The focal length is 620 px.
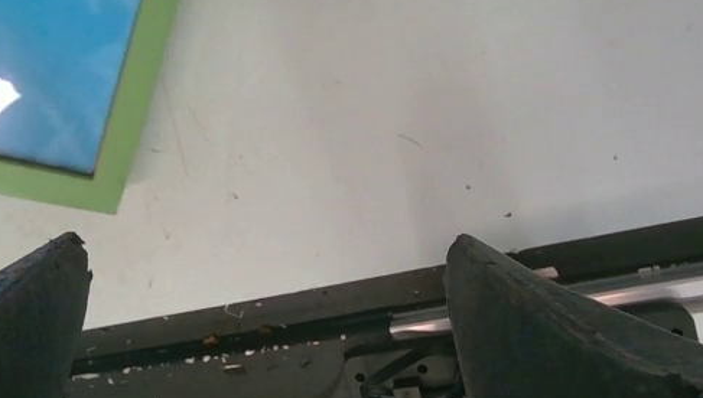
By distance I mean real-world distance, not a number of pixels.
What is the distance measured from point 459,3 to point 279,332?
23.8 cm

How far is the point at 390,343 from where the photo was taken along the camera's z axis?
0.41m

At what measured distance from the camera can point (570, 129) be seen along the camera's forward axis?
36.3 cm

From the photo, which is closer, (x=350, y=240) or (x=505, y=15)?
(x=505, y=15)

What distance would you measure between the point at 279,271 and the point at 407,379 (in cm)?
10.6

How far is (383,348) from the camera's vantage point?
0.41 metres

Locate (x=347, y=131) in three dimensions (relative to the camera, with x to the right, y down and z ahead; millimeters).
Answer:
(-4, -41, 383)

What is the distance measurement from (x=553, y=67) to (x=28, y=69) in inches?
11.78

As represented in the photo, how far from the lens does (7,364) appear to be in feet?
0.31

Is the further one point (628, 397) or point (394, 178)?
point (394, 178)

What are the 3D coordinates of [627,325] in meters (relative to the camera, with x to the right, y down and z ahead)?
(0.040, 0.019, 0.099)

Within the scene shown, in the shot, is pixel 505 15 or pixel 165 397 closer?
pixel 505 15

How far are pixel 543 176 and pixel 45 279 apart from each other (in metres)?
0.31

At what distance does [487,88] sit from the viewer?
365 millimetres

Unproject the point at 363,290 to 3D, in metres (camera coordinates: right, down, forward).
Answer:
(0.006, 0.059, 0.406)

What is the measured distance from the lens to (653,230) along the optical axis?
37.0 cm

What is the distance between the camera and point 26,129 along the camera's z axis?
1.152ft

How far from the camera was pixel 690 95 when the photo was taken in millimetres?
350

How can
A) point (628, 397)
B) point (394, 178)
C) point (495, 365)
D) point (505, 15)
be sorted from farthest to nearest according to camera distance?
1. point (394, 178)
2. point (505, 15)
3. point (495, 365)
4. point (628, 397)

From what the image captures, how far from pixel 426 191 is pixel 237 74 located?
137 mm

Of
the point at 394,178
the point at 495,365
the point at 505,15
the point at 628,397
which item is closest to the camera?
the point at 628,397

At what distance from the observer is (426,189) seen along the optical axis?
38.3cm

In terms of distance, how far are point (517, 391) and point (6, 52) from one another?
0.34 m
